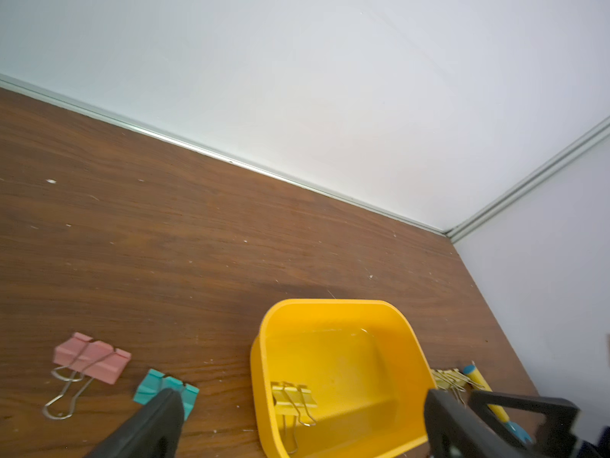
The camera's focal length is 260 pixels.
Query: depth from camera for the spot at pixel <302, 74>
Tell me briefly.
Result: About 16.8in.
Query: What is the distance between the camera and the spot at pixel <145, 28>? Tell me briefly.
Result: I'd say 13.9in.
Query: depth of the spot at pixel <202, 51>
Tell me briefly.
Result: Approximately 15.0in.
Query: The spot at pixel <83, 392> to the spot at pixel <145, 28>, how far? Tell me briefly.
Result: My estimate is 16.0in.
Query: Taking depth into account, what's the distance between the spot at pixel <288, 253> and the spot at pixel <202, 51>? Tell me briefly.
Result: That's roughly 12.1in.
